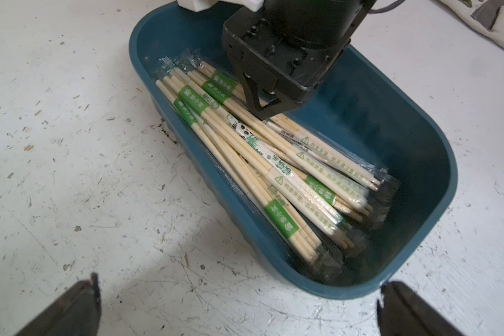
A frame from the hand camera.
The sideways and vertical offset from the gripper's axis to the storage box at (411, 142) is 0.139m right and 0.029m down.
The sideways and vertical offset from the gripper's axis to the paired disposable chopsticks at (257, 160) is 0.014m right and 0.048m down.
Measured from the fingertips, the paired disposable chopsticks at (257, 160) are 0.159m away.
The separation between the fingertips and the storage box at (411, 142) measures 0.204m.
